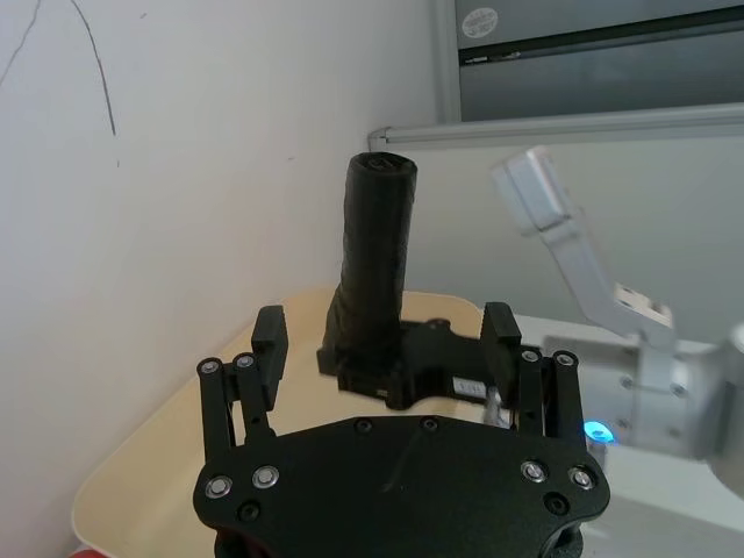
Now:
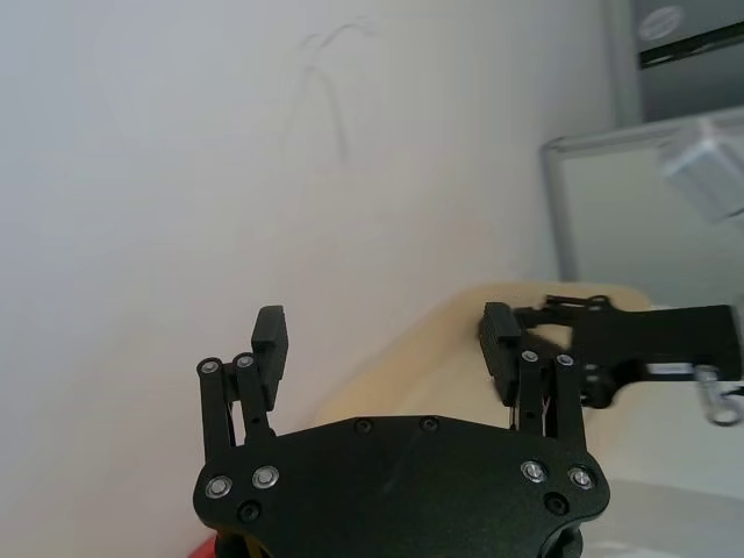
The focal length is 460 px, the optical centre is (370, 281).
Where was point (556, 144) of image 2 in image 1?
[383, 134]
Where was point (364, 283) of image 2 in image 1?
[143, 294]
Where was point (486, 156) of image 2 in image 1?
[307, 138]
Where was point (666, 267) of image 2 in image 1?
[481, 267]
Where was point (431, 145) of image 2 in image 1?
[239, 118]
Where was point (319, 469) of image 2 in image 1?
on the gripper
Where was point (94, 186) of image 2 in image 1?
out of view
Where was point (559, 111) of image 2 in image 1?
[386, 96]
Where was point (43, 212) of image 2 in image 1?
out of view
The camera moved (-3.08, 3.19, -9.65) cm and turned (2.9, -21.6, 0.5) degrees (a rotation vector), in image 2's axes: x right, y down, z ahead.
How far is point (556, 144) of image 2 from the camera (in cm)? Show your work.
Same point in image 1: (383, 134)
Lens distortion: small
With the camera's turn undone = (383, 134) rotated by (-2.9, 21.6, -0.5) degrees = (564, 147)
Parallax in x = 564 - 556 = 8 px, too small to triangulate
Depth by eye ≈ 76.0 cm
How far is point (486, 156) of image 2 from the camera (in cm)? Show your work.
Same point in image 1: (307, 138)
Lens distortion: small
With the camera's turn undone = (307, 138) rotated by (-2.9, 21.6, -0.5) degrees = (482, 161)
Parallax in y = 161 - 156 = 5 px, too small to triangulate
Depth by eye ≈ 65.9 cm
